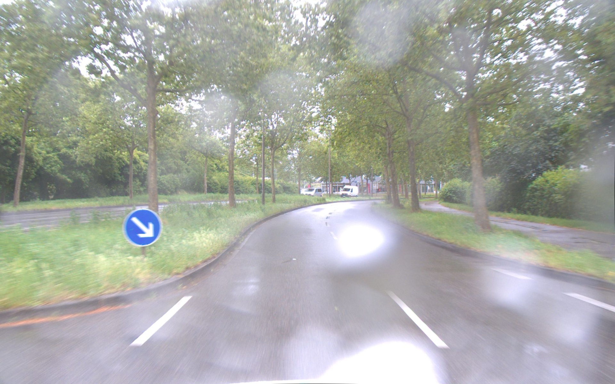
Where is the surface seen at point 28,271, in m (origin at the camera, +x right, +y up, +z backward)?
(-3.74, -1.04, -6.83)

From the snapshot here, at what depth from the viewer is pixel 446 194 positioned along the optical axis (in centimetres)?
6749

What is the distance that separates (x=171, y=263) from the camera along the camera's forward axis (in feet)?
27.8

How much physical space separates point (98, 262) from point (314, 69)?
44.1 feet

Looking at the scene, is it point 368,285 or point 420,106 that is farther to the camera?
point 420,106

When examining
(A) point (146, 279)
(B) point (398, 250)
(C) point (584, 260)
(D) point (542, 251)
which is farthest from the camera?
(B) point (398, 250)

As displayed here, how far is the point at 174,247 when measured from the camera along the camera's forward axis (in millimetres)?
9404

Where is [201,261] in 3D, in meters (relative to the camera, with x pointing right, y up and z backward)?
(-2.10, -1.31, -9.81)

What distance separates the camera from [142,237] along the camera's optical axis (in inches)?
336

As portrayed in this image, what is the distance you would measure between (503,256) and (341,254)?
3841 mm

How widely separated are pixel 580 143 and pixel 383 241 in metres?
13.8

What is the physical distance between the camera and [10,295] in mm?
6580

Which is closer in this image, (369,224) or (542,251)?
(542,251)

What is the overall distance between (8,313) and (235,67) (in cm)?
1369

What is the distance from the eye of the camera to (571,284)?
921cm

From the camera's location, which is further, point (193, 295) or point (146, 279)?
point (146, 279)

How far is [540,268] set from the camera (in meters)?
11.0

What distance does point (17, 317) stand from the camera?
6.07 metres

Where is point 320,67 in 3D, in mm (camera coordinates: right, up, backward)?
(258, 3857, -17259)

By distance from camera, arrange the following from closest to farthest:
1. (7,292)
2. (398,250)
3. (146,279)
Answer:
1. (7,292)
2. (146,279)
3. (398,250)

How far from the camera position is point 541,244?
536 inches

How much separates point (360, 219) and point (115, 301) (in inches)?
821

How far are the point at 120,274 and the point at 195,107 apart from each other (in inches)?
1091
